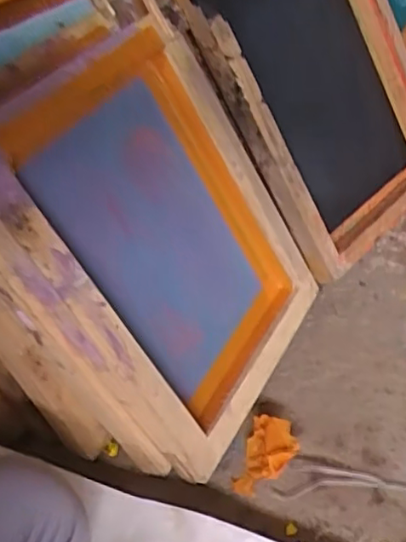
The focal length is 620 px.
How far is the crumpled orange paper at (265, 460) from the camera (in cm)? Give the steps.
Edges: (273, 415), (247, 496)
Actual size ≈ 9.4 cm
Size in pixels = sqrt((273 - 247)^2 + (496 - 415)^2) = 85 px
Distance = focal length * actual size / size in pixels = 620 * 9.4 / 85 = 68.6 cm
